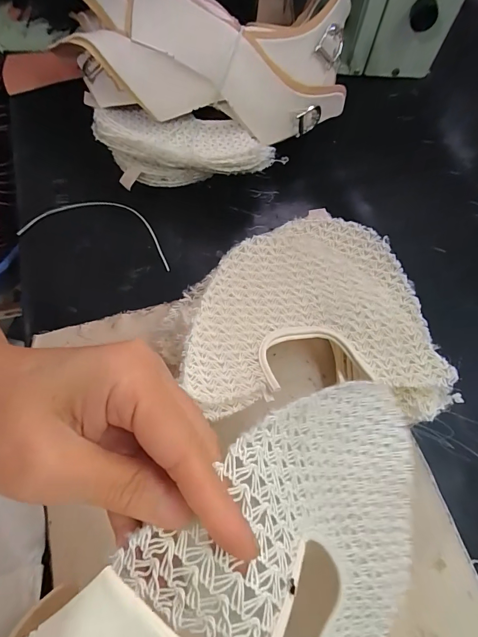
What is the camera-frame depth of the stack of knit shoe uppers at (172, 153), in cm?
38.5
